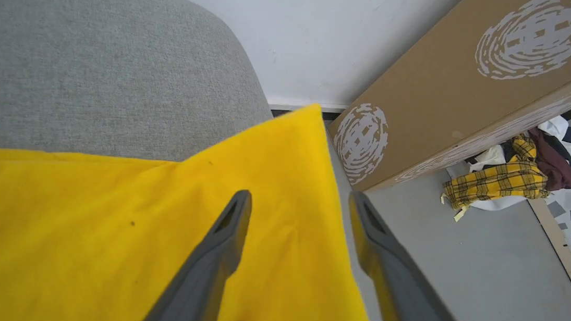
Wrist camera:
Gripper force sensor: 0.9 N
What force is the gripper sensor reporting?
0.9 N
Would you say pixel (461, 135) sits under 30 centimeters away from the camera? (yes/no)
No.
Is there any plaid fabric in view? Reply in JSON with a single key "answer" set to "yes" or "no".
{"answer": "yes"}
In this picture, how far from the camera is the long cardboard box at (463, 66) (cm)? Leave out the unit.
46.7
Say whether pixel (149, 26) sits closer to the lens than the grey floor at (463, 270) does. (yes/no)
Yes.
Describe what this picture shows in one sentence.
A gripper's two dark fingers hover over a bright yellow cloth lying on a grey fabric surface, with a patterned cardboard box and a pile of clothes on the right.
